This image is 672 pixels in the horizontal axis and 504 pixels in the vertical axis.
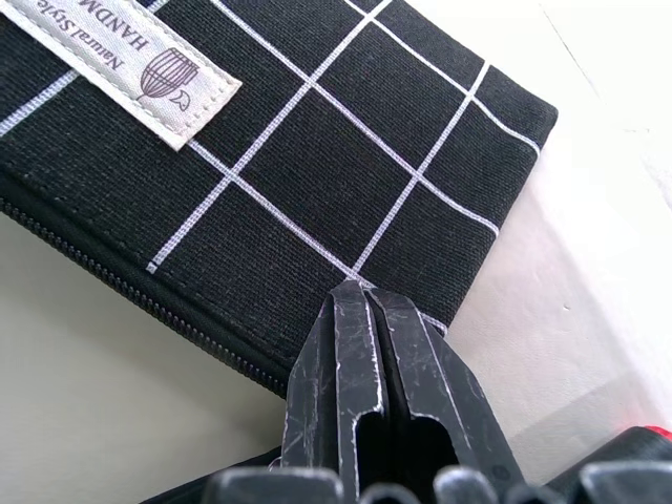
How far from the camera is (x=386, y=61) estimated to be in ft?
0.41

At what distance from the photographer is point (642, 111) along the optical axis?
181mm

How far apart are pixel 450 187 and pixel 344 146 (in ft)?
0.11

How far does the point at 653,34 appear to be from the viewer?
0.20m

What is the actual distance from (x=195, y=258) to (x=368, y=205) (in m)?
0.05

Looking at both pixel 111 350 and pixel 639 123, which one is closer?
pixel 111 350

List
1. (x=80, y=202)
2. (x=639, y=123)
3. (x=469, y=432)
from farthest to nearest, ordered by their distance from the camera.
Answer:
(x=639, y=123), (x=80, y=202), (x=469, y=432)

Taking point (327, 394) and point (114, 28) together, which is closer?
point (327, 394)

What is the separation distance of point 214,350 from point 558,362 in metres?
0.10

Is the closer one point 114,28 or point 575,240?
point 114,28

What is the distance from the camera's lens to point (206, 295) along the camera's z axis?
0.09 metres

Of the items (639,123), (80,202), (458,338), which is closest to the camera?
(80,202)

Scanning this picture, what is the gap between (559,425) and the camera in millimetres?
117

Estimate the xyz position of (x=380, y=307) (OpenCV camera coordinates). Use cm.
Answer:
(0.9, 1.0, 7.7)

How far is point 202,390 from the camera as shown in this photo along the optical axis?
95 mm

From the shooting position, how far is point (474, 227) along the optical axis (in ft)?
0.39

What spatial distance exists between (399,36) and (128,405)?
12.8 cm

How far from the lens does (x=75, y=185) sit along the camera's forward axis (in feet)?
0.28

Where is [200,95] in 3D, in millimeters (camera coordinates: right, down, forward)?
(-32, -39, 101)

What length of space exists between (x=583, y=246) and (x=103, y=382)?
150mm

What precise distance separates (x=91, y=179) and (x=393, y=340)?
0.07 meters

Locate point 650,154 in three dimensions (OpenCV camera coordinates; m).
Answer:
(0.134, -0.041, 0.172)

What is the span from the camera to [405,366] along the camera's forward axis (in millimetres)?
64
